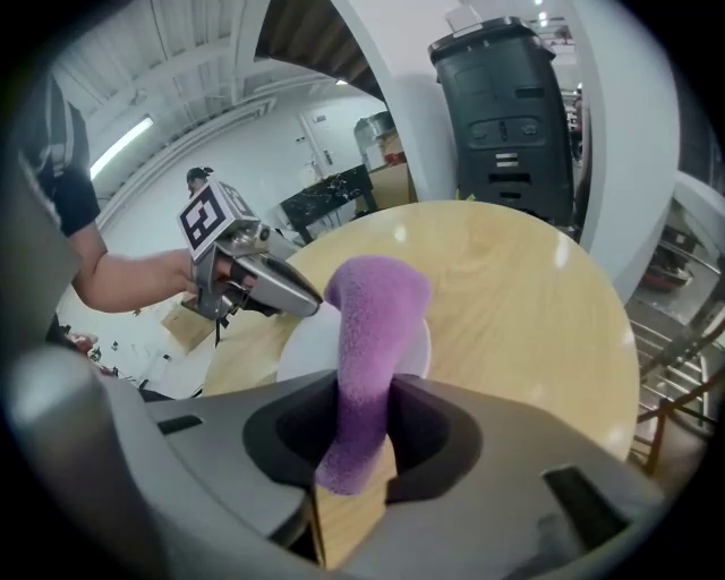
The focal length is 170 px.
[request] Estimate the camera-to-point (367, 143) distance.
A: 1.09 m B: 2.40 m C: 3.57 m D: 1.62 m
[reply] D: 1.62 m
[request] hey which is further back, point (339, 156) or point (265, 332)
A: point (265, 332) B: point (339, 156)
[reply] B: point (339, 156)
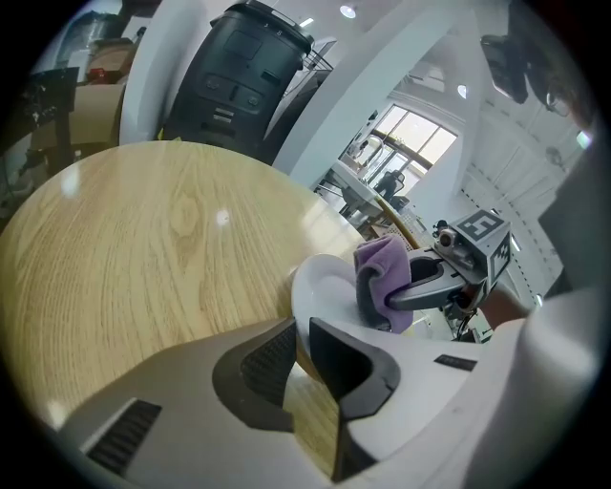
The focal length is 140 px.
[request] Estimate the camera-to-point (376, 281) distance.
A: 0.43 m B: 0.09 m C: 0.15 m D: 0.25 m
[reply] C: 0.15 m
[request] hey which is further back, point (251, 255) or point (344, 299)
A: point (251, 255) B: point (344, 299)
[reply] B: point (344, 299)
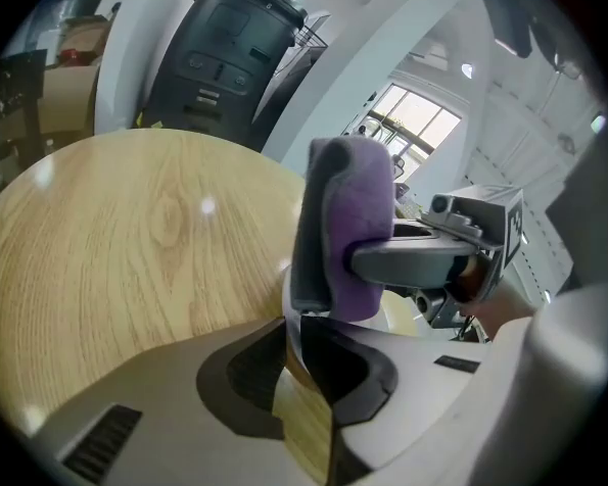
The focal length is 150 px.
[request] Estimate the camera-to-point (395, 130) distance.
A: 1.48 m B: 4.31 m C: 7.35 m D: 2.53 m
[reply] B: 4.31 m
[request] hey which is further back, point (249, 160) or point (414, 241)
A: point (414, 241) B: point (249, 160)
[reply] B: point (249, 160)
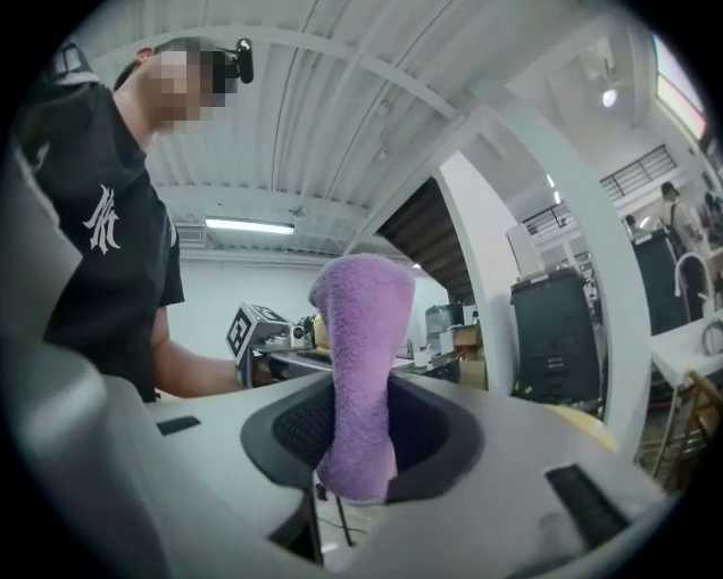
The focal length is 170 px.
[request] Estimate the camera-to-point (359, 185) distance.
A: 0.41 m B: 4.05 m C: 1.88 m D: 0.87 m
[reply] C: 1.88 m
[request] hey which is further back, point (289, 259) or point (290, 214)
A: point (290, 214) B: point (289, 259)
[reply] B: point (289, 259)
